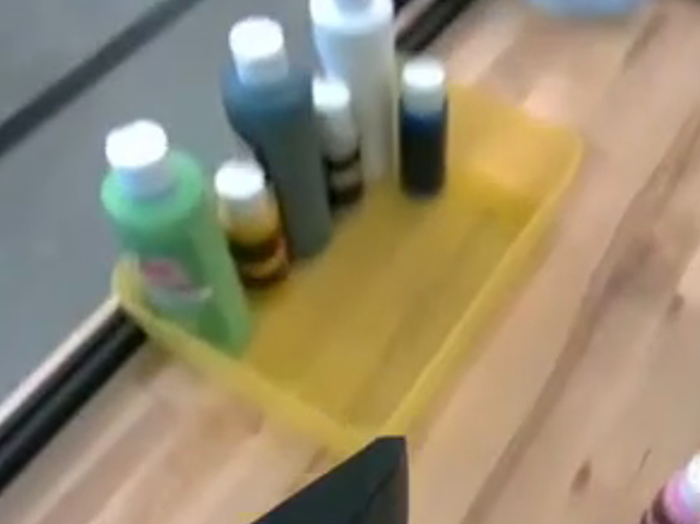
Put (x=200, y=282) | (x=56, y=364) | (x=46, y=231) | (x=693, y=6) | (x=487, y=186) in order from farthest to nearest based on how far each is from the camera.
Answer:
(x=46, y=231) → (x=693, y=6) → (x=487, y=186) → (x=56, y=364) → (x=200, y=282)

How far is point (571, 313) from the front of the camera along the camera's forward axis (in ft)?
1.65

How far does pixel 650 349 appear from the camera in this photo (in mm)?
481

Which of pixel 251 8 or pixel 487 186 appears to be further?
pixel 251 8

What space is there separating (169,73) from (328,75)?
4.886 feet

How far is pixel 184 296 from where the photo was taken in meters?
0.44

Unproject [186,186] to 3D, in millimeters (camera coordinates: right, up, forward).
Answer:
(-76, 35, 400)

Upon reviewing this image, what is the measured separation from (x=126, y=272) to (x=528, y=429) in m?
0.25

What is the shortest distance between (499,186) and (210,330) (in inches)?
9.19

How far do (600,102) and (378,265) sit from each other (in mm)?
238

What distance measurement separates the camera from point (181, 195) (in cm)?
39.8

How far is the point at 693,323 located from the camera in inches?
19.25

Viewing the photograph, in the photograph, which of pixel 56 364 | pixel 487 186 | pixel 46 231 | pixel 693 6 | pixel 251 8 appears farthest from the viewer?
pixel 251 8

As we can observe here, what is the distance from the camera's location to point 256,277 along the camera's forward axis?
500mm

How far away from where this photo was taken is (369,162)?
1.822 feet

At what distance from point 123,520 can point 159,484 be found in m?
0.03

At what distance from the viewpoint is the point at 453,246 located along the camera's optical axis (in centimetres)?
54.1

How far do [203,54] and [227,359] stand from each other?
160.3 centimetres

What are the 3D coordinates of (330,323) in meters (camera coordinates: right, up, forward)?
(-0.010, -0.040, 0.511)

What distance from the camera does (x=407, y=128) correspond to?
51.9cm

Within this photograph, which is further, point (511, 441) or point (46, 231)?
point (46, 231)

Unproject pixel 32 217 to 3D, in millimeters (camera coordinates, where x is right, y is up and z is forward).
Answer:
(-613, 81, 1682)
